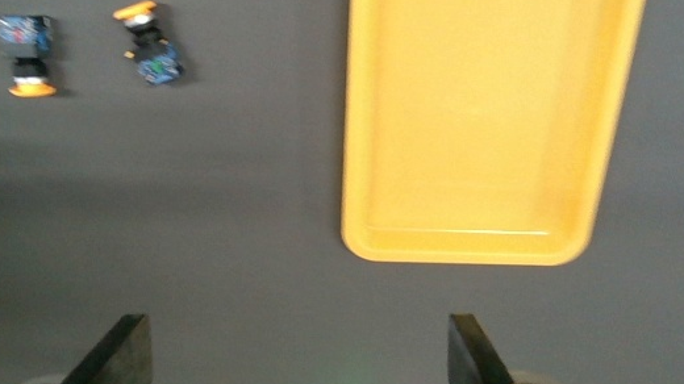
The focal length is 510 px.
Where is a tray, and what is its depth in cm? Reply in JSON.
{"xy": [491, 99], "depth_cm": 52.1}
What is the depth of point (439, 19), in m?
0.494
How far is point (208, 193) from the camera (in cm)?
57.1
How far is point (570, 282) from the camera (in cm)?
59.8
